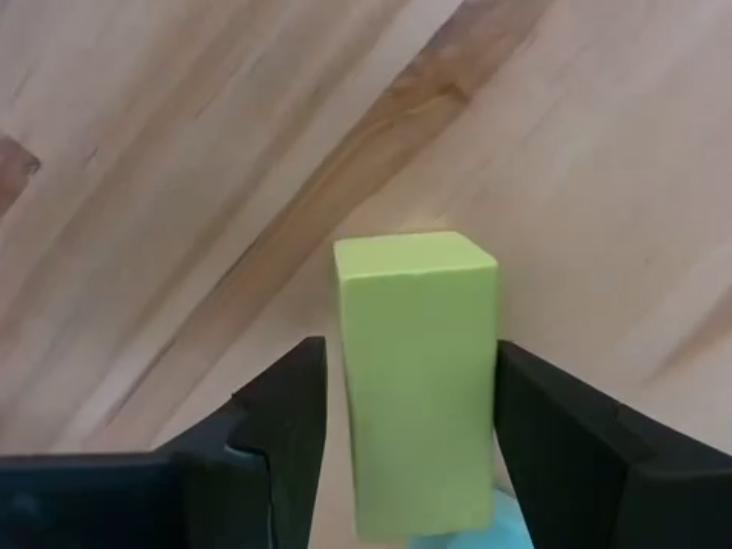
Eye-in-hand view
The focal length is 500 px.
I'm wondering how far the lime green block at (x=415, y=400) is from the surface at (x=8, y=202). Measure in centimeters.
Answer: 9.8 cm
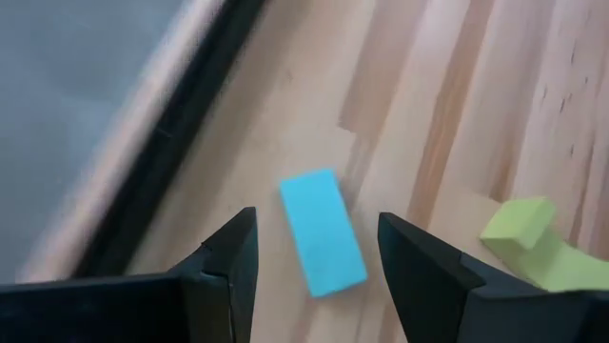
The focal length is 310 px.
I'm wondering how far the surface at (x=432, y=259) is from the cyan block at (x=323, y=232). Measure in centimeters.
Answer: 9.2 cm
